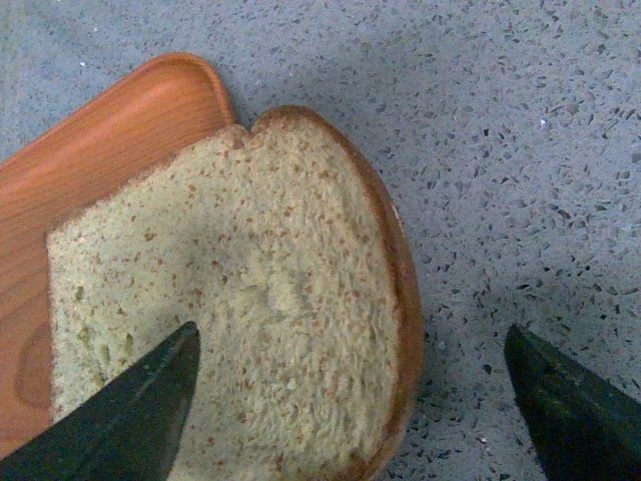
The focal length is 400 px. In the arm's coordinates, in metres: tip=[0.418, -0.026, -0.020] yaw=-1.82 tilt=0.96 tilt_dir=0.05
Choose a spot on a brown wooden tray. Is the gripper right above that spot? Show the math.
Brown wooden tray: pixel (89, 140)
Going straight down, the gripper lands at: (351, 334)
Offset right in the picture ≈ -0.137 m
Offset up in the picture ≈ 0.101 m
Picture right, in the arm's axes = (cos(yaw), sin(yaw)) = (cos(-1.82), sin(-1.82)) = (-0.247, -0.969)
Picture up, in the arm's axes = (-sin(yaw), cos(yaw)) = (0.969, -0.247)
Move = offset right × picture right + offset up × picture up = -0.137 × (-0.247, -0.969) + 0.101 × (0.969, -0.247) = (0.132, 0.108) m
New position = tip + move = (0.418, -0.026) + (0.132, 0.108) = (0.550, 0.082) m
Length of the move = √(0.132² + 0.108²) = 0.171 m
Lined up (within 0.02 m)? 0.171 ≥ 0.02, so no
